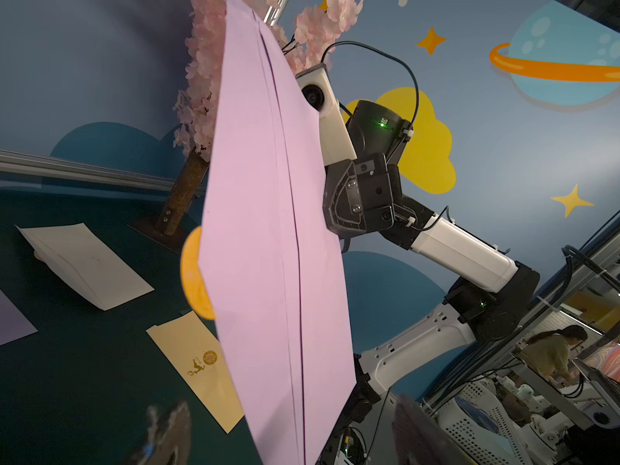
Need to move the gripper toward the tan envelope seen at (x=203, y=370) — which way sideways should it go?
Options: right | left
left
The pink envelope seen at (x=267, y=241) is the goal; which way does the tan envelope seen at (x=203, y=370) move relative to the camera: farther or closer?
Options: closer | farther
closer
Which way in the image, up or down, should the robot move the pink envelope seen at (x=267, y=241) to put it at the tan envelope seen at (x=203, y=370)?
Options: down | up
down
